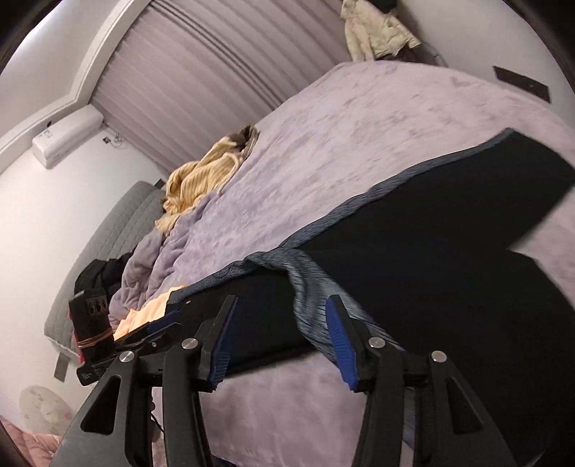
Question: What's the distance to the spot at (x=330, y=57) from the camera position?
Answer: about 130.5 centimeters

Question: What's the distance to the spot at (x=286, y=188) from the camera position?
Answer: about 48.3 centimeters

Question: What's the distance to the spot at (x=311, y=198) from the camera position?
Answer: about 39.2 centimeters

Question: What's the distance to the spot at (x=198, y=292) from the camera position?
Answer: about 45.2 centimeters

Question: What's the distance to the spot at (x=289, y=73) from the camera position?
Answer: about 144.5 centimeters

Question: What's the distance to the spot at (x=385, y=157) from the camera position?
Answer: about 31.5 centimeters

